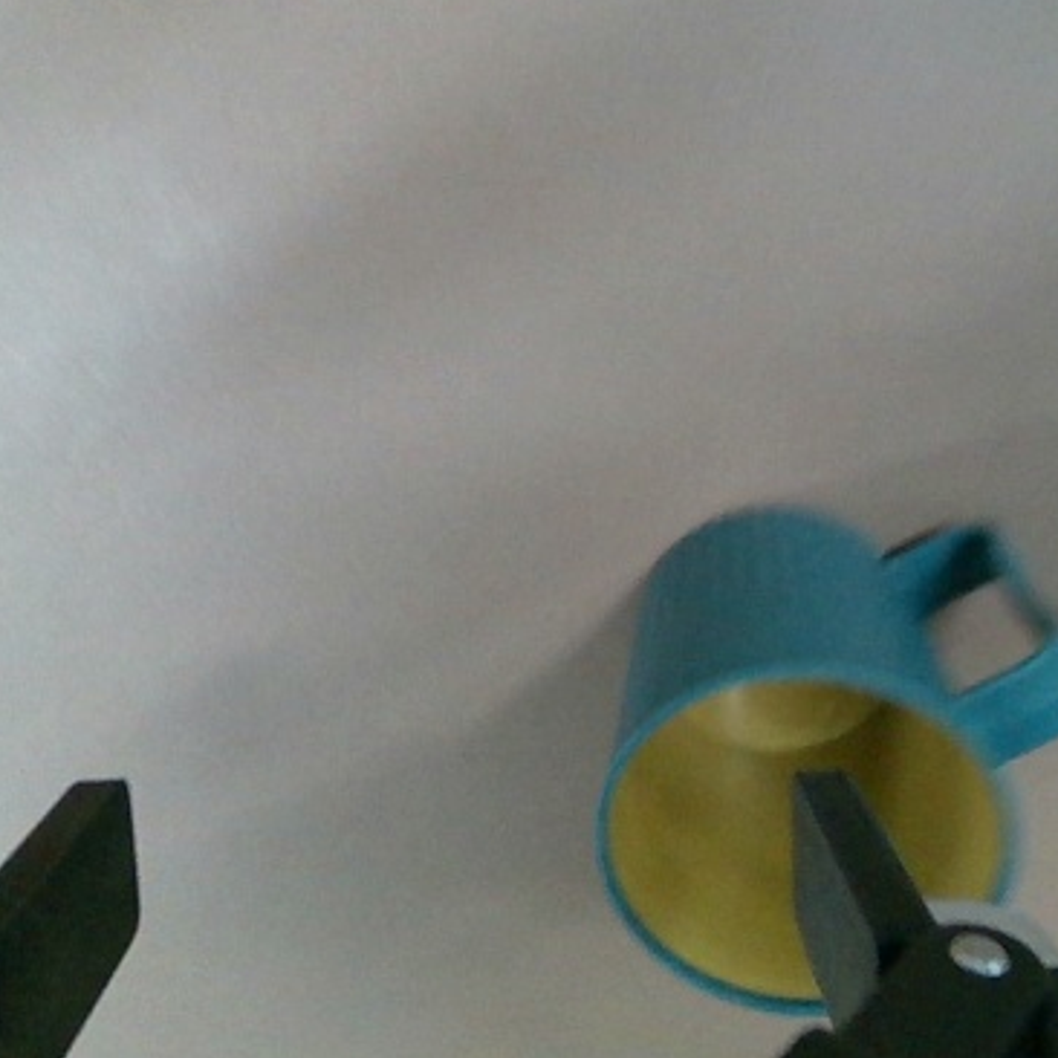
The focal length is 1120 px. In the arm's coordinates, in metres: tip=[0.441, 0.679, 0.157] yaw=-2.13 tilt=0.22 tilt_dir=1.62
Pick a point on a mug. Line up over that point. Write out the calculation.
Mug: at (781, 651)
Going straight down, the gripper lands at: (593, 475)
Error right in the picture: about 0.048 m
Error up in the picture: about -0.011 m
Picture right, in the arm's axes = (cos(yaw), sin(yaw)) = (cos(-2.13), sin(-2.13)) = (-0.531, -0.848)
Picture up, in the arm's axes = (-sin(yaw), cos(yaw)) = (0.848, -0.531)
Move = error right * picture right + error up * picture up = 0.048 * (-0.531, -0.848) + (-0.011) * (0.848, -0.531) = (-0.035, -0.035) m
New position = tip + move = (0.441, 0.679) + (-0.035, -0.035) = (0.406, 0.644) m
Distance to move = sqrt((-0.035)^2 + (-0.035)^2) = 0.049 m
Lined up already (within 0.02 m)? 0.049 >= 0.02, so no
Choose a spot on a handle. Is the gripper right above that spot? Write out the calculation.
Handle: at (1033, 700)
Going straight down, the gripper lands at: (593, 475)
Error right in the picture: about 0.107 m
Error up in the picture: about -0.038 m
Picture right, in the arm's axes = (cos(yaw), sin(yaw)) = (cos(-2.13), sin(-2.13)) = (-0.531, -0.848)
Picture up, in the arm's axes = (-sin(yaw), cos(yaw)) = (0.848, -0.531)
Move = error right * picture right + error up * picture up = 0.107 * (-0.531, -0.848) + (-0.038) * (0.848, -0.531) = (-0.089, -0.071) m
New position = tip + move = (0.441, 0.679) + (-0.089, -0.071) = (0.352, 0.608) m
Distance to move = sqrt((-0.089)^2 + (-0.071)^2) = 0.114 m
Lined up (within 0.02 m)? 0.114 >= 0.02, so no
